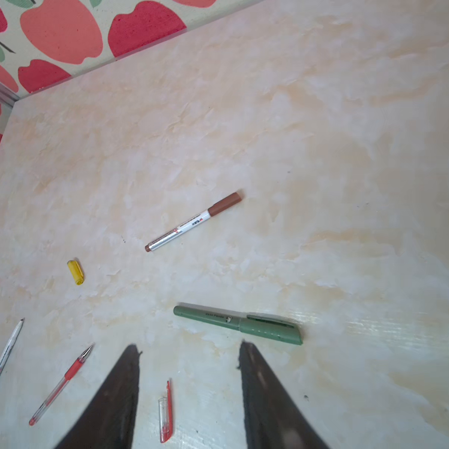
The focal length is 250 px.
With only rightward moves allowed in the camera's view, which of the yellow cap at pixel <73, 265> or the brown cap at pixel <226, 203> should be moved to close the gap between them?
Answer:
the yellow cap
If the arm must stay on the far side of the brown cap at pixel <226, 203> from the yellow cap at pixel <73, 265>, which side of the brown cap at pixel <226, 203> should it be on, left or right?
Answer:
right
